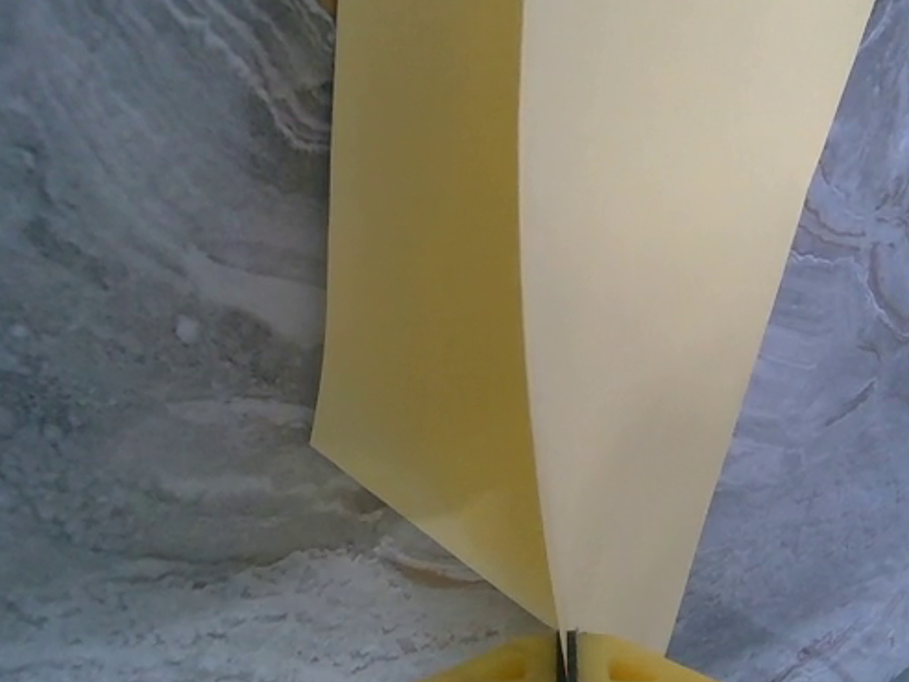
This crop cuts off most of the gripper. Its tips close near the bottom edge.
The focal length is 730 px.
Input: How far is it, along the gripper's heading, from the fingertips to the sheet located at (x=638, y=292) in meters?
Output: 0.032 m
Input: In the left-right direction, how far is the sheet located at (x=638, y=292) from the fingers in meters?
Output: 0.010 m to the right
Input: In the wrist cam view, is the sheet located at (x=638, y=292) up or down from where the gripper points, and by how much in meters?
Output: 0.041 m up
